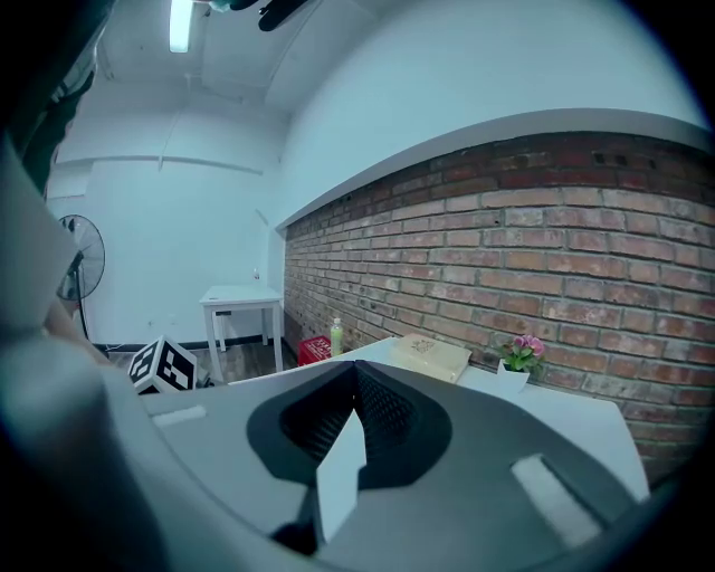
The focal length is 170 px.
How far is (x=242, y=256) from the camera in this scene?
5.722 feet

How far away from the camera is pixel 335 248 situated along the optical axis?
1.043 meters

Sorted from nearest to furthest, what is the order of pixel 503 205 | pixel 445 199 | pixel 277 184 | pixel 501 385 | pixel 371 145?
1. pixel 501 385
2. pixel 503 205
3. pixel 445 199
4. pixel 371 145
5. pixel 277 184

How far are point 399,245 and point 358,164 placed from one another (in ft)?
1.292

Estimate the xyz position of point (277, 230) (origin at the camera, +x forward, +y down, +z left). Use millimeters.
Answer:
(1872, -609, 955)

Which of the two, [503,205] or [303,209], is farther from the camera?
[303,209]

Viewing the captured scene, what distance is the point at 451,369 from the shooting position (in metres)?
0.368

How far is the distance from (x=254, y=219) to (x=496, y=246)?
7.281 ft

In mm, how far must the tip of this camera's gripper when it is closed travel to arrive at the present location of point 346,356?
448

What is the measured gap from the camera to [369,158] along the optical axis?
59.0 centimetres

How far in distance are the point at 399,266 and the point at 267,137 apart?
2.450 metres

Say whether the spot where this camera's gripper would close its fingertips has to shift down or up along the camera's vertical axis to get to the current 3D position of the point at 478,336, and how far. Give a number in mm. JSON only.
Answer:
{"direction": "down", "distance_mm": 116}

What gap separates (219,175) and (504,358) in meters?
2.661

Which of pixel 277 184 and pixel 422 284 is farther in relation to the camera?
pixel 277 184

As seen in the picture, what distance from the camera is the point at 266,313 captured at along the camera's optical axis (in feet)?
6.097

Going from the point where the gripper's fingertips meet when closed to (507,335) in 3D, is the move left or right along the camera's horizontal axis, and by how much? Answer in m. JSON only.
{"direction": "right", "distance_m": 0.431}

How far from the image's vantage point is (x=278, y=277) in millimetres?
1949

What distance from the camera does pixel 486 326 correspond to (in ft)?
1.378

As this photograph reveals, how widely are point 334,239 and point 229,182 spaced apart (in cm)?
166.5

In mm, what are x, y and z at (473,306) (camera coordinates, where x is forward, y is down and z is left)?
(454, 77, -353)

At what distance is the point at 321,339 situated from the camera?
110.9cm

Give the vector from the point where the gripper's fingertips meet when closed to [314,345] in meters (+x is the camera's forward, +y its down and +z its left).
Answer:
(0.898, 0.351, 0.262)

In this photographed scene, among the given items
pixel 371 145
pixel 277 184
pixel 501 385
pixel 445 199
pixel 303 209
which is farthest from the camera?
pixel 277 184

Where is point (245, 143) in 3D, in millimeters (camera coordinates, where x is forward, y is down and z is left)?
(1503, -1704, 1383)

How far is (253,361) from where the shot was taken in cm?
154.1

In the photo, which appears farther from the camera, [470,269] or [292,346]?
[292,346]

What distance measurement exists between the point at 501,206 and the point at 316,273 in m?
1.145
